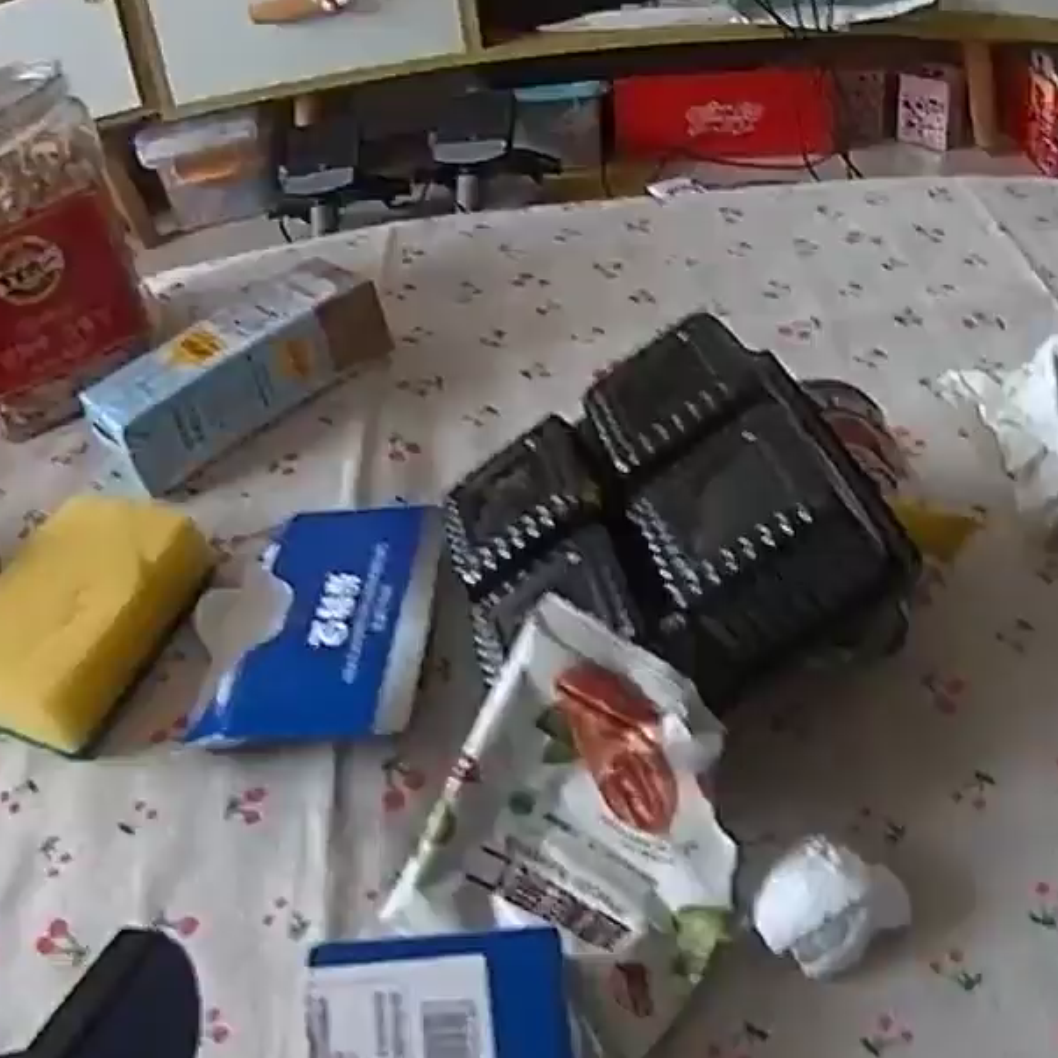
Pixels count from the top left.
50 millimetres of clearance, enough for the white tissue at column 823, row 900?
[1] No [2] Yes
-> 2
